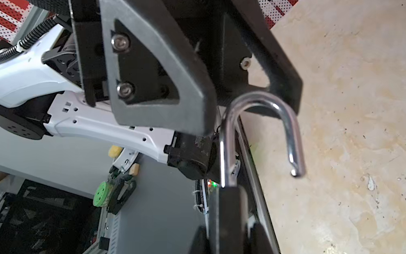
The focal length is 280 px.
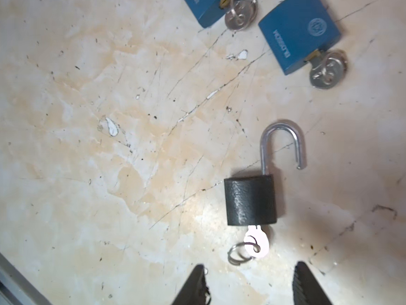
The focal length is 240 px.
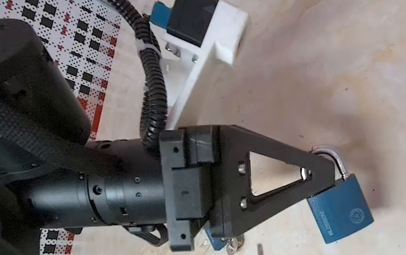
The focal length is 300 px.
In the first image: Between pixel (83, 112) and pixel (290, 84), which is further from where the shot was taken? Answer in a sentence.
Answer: Of pixel (290, 84) and pixel (83, 112), the camera is farther from pixel (83, 112).
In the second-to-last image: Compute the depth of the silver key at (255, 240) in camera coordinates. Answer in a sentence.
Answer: Relative to the camera, the silver key at (255, 240) sits at a depth of 5.9 in.
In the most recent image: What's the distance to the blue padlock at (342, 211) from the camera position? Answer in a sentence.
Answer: Seen from the camera, the blue padlock at (342, 211) lies at a depth of 7.3 in.
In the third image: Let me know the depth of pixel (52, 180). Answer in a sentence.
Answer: Seen from the camera, pixel (52, 180) lies at a depth of 8.3 in.
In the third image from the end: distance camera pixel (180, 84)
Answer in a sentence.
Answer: From where the picture was taken, pixel (180, 84) is about 3.6 in away.
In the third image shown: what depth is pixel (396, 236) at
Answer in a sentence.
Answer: Measured from the camera, pixel (396, 236) is 7.2 in away.
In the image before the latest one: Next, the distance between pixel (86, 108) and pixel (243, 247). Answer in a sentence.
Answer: From pixel (86, 108) to pixel (243, 247) it is 6.6 in.
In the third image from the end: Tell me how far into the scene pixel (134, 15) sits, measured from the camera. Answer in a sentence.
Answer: From where the picture was taken, pixel (134, 15) is about 4.1 in away.
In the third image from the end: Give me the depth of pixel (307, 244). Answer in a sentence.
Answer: Seen from the camera, pixel (307, 244) lies at a depth of 15.2 in.
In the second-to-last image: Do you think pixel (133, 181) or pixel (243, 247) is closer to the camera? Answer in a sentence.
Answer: Looking at pixel (133, 181) and pixel (243, 247), what sits nearer the lens is pixel (243, 247).
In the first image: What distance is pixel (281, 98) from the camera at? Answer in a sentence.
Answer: The camera is separated from pixel (281, 98) by 3.9 in.
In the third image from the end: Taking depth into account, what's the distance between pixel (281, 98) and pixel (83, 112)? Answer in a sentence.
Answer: Measured in 3D, the distance from pixel (281, 98) to pixel (83, 112) is 16.0 in.
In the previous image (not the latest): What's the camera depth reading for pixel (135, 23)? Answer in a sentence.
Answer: Relative to the camera, pixel (135, 23) sits at a depth of 7.7 in.
